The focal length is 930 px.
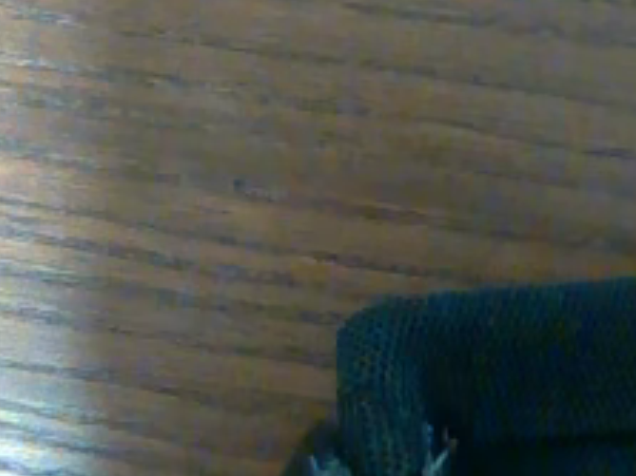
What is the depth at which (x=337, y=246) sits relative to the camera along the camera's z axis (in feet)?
0.40

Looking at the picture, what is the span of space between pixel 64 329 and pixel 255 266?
26mm

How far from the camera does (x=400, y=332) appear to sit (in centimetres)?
10.6

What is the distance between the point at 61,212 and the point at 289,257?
0.03m

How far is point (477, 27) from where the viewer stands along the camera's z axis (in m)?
0.12

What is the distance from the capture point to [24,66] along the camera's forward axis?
0.397ft

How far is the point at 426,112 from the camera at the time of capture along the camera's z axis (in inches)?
4.67

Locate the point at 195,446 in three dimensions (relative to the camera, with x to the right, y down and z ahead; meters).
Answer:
(-0.015, 0.026, 0.124)

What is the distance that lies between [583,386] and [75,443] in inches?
2.53

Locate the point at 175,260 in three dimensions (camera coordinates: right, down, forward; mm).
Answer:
(-18, 3, 122)

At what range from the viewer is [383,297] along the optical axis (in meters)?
0.12

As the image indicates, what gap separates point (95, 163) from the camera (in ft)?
0.40

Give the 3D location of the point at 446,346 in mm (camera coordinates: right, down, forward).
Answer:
(15, 12, 107)

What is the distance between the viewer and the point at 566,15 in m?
0.12

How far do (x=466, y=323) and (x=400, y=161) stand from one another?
0.02m

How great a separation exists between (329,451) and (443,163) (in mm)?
45

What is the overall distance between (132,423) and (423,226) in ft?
0.15

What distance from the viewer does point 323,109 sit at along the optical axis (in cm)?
11.9
